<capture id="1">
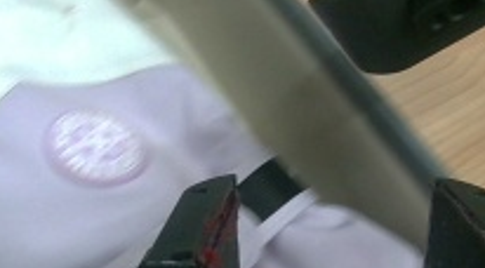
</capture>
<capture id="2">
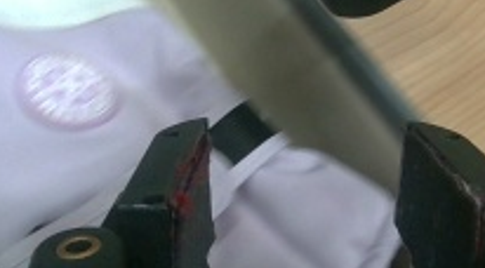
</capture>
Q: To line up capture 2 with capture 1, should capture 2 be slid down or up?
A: Down.
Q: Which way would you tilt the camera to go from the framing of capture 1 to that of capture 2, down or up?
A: Down.
